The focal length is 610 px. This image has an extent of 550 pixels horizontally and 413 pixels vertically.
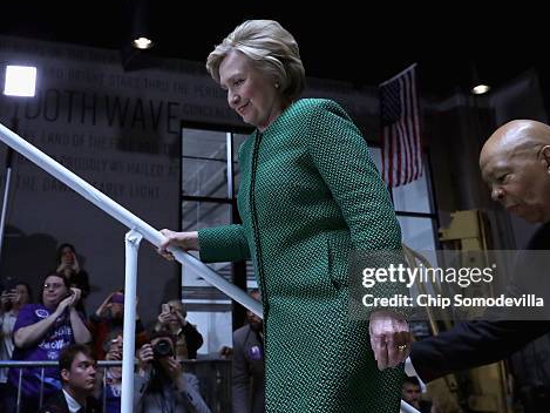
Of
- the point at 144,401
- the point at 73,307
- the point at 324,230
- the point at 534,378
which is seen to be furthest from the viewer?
the point at 534,378

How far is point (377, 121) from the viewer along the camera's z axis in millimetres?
8299

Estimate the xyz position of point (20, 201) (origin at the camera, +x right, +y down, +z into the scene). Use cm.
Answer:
(-263, -5, 631)

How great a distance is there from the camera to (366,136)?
27.2 ft

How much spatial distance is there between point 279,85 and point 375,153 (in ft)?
24.3

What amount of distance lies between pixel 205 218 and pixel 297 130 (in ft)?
20.4

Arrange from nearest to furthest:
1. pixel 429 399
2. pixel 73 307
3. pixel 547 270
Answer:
1. pixel 547 270
2. pixel 73 307
3. pixel 429 399

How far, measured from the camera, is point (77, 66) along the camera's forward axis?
702 centimetres

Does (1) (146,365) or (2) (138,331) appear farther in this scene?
(2) (138,331)

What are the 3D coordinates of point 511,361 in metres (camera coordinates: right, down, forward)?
(2.92, 1.91, 7.43)

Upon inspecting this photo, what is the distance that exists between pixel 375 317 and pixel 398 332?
0.04m

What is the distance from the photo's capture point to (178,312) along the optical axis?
5.37 meters

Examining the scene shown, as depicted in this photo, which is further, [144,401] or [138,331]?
[138,331]

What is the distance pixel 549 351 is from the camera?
7.29 meters

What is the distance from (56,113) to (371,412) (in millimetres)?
6417

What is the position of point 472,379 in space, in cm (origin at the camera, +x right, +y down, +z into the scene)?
(218, 191, 668)

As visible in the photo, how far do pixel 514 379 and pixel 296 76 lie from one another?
21.3 ft

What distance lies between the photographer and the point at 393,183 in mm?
7128

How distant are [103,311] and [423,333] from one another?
13.6ft

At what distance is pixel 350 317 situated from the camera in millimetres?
1008

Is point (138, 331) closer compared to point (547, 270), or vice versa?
point (547, 270)

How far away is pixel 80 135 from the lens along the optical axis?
6781 mm

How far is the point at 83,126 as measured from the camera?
6819mm
